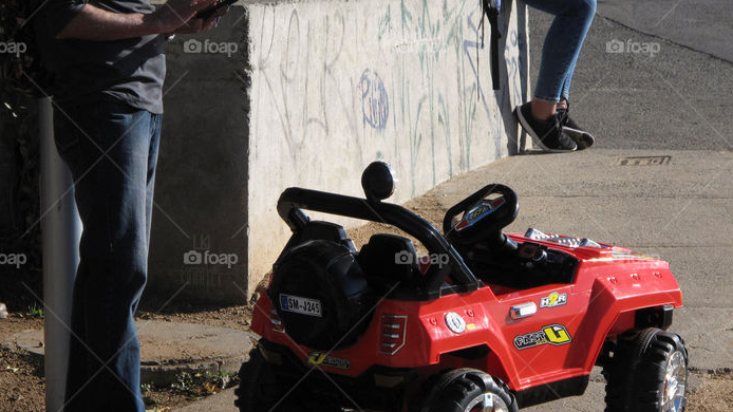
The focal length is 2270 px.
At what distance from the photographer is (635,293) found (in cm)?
793

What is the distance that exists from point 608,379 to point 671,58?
1563 cm

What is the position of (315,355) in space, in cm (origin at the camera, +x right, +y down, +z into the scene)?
(-16, 47, 717)

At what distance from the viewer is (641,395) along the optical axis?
25.2 feet

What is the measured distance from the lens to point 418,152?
47.7ft

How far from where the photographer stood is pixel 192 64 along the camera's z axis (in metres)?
10.6

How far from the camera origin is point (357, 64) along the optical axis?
12.9m

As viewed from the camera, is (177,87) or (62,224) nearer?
(62,224)

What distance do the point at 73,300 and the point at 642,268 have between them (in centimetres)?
206

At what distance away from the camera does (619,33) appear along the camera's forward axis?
25.1m

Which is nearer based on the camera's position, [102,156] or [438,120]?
[102,156]

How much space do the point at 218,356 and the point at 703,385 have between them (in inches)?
80.2

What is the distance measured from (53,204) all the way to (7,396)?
148cm

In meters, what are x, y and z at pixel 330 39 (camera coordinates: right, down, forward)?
(-0.20, -0.90, 12.21)

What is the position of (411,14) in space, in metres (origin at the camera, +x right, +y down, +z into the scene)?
(0.28, -1.21, 14.27)

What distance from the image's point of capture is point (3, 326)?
1059cm

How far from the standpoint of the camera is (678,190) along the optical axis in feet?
49.4

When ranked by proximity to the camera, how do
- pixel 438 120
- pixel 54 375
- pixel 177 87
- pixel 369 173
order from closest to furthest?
pixel 369 173, pixel 54 375, pixel 177 87, pixel 438 120

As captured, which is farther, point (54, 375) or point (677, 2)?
point (677, 2)

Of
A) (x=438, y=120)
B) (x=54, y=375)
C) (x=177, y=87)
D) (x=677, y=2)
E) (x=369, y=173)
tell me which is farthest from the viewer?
(x=677, y=2)

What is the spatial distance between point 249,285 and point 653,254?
8.82 ft

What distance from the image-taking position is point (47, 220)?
7932mm

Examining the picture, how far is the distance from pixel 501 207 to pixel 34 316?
4.12 m
